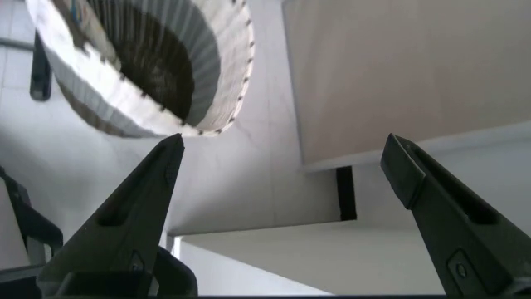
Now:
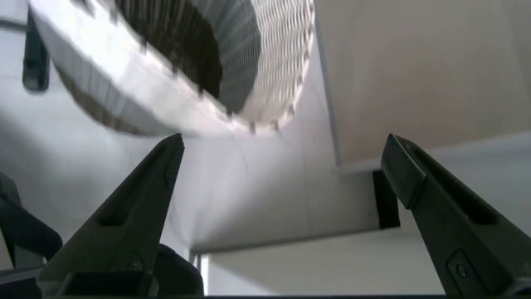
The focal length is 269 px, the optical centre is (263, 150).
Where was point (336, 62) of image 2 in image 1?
[302, 74]
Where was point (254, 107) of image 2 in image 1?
[212, 115]
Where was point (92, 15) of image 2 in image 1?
[88, 57]
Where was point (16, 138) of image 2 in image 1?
[24, 138]
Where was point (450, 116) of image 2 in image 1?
[388, 123]
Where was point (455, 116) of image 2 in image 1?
[392, 123]
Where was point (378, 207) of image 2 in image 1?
[340, 201]
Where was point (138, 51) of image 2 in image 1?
[119, 81]
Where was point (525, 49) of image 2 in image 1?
[439, 70]
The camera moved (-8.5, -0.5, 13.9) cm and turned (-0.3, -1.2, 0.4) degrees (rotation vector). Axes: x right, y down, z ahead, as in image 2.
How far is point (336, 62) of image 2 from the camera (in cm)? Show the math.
Match in image 1: (302, 74)
Lens distortion: small
Corrected for the turn = (302, 74) rotated by (0.3, 1.2, -0.4) degrees = (307, 72)
Disparity in x = 307 − 336 = -29 px
Pixels from centre = 307 − 263 = 44 px
Depth = (focal length × move right − pixels from centre × move ahead) ÷ disparity = (269 × (-8.5) − 44 × 13.9) ÷ (-29) = (-2286.5 − 611.6) ÷ (-29) = -2898.1 ÷ (-29) = 99.9 cm
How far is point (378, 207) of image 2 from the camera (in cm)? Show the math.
Match in image 1: (340, 201)
Lens distortion: small
Corrected for the turn = (340, 201) rotated by (0.3, 1.2, -0.4) degrees = (346, 199)
Disparity in x = 346 − 378 = -32 px
Pixels from centre = 346 − 263 = 83 px
Depth = (focal length × move right − pixels from centre × move ahead) ÷ disparity = (269 × (-8.5) − 83 × 13.9) ÷ (-32) = (-2286.5 − 1153.7) ÷ (-32) = -3440.2 ÷ (-32) = 107.5 cm
